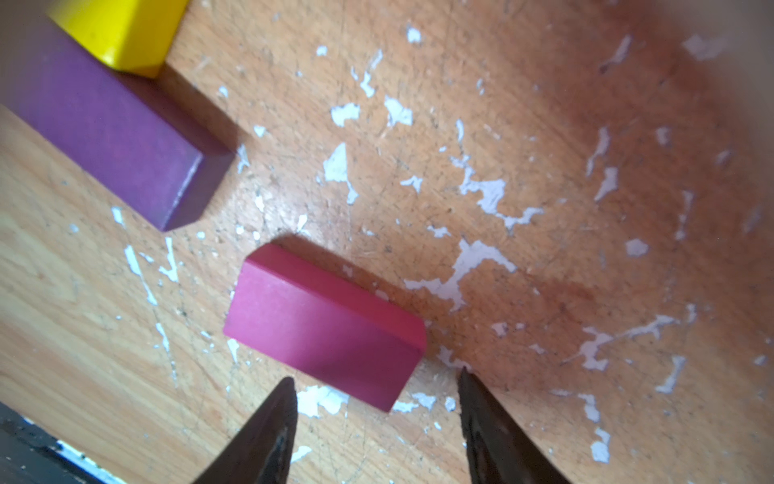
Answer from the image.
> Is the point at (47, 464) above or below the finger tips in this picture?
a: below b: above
a
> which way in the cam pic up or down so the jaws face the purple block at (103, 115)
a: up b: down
a
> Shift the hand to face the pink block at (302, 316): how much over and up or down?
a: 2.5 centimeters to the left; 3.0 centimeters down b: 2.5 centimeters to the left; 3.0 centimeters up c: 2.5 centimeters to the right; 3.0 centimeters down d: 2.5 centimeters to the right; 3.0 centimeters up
b
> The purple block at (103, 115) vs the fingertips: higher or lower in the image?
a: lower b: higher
b
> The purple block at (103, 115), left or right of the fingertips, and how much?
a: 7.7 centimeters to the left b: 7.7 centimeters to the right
a
